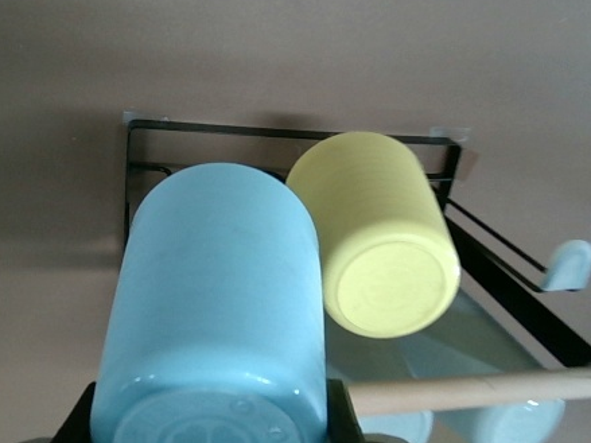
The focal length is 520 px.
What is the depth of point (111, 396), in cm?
11.9
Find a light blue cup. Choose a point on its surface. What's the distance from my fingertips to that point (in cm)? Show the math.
Where the fingertips would meet: pixel (217, 403), depth ≈ 16.4 cm
Light blue cup: pixel (209, 416), depth ≈ 11.7 cm
Ahead = object depth - fingertip depth = 11.7 - 16.4 = -4.7 cm
Right of the fingertips ≈ 0.1 cm
Down from the fingertips ≈ -1.5 cm
Straight-line distance = sqrt(ahead^2 + right^2 + down^2) = sqrt((-4.7)^2 + 0.1^2 + (-1.5)^2) = 4.9 cm
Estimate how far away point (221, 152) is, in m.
0.339
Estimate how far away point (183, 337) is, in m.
0.120
